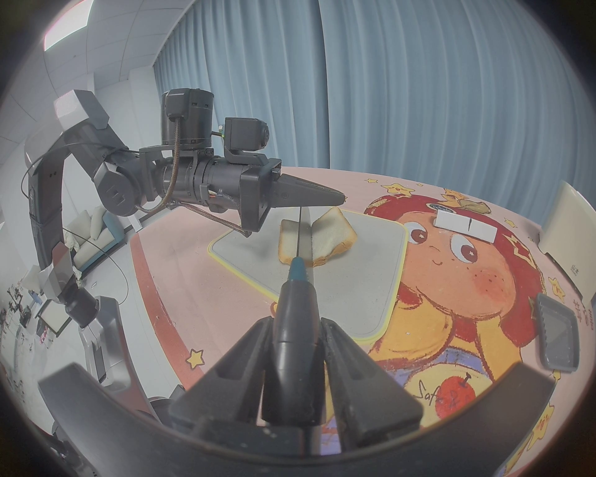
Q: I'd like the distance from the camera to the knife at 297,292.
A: Maybe 8.1 cm.
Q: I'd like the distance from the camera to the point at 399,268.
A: Maybe 16.2 cm.
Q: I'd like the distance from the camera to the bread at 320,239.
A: Maybe 19.3 cm.
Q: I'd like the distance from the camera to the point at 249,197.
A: Maybe 11.8 cm.
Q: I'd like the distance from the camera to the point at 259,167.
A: Maybe 13.0 cm.
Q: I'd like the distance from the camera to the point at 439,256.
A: Maybe 16.8 cm.
